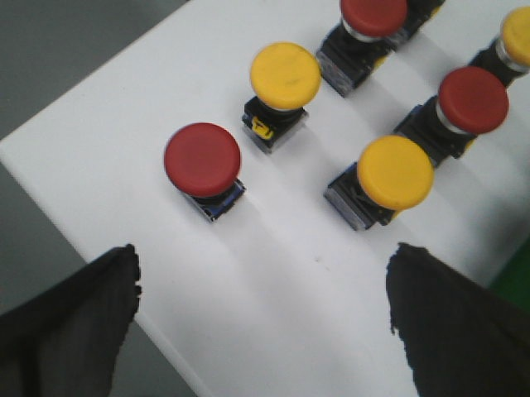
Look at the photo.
<question>If the yellow button at (284, 70) were knocked directly away from the yellow-capped button at (516, 25), would it slide toward the left or right edge of the picture?</question>
<answer>left</answer>
<question>Would it be a mistake to describe the yellow-capped button at (516, 25) as being to the left of the yellow button at (284, 70) in this photo?</question>
<answer>yes</answer>
<question>Were the round red mushroom-head push button at (376, 18) exchanged with an item placed at the very middle of the picture, in which direction, right or left, would the item be carried?</question>
<answer>right</answer>
